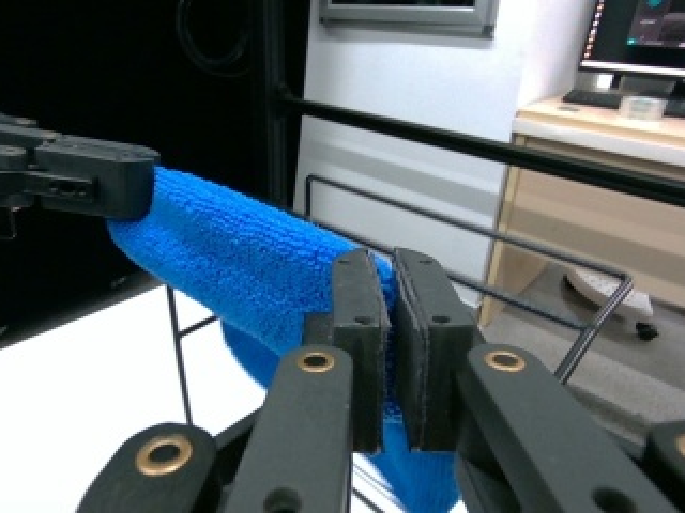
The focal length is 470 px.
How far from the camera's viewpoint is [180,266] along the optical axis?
0.172 metres

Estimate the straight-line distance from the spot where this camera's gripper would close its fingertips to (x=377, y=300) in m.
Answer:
0.026

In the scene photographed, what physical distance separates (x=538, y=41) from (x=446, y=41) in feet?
0.811

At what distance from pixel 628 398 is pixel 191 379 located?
51.66 inches

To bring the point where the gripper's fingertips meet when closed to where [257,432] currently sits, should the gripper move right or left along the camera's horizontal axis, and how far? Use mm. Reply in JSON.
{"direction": "left", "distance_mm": 18}

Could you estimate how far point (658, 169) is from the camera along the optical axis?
111.4 centimetres

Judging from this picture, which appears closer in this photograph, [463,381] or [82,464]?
[463,381]

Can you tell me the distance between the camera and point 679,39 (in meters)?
1.320

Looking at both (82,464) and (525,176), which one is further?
(525,176)

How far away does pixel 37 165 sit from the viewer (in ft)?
0.561

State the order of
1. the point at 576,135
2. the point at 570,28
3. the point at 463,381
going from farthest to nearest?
1. the point at 570,28
2. the point at 576,135
3. the point at 463,381

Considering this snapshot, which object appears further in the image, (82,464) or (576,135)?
(576,135)

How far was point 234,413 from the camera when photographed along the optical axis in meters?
0.460

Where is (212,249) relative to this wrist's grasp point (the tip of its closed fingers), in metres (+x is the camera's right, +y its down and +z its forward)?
(-0.054, -0.009, 0.051)

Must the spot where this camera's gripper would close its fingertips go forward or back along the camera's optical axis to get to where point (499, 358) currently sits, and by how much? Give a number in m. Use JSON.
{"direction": "back", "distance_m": 0.040}

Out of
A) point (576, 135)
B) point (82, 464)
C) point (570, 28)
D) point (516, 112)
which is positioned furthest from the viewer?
point (570, 28)

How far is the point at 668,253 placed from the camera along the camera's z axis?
117.7cm

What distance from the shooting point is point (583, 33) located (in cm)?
145.9

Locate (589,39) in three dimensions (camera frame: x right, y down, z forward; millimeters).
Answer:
(784, -690, 1470)

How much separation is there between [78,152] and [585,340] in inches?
7.53

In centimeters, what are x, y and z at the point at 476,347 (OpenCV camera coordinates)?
(2.1, 1.4, 7.4)

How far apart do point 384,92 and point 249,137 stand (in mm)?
511

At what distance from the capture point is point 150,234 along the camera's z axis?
0.180m

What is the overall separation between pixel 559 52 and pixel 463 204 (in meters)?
0.521

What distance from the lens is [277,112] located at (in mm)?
1491

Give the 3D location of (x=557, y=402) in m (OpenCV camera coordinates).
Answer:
(0.028, 0.019, 0.060)

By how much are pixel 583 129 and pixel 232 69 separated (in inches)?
42.17
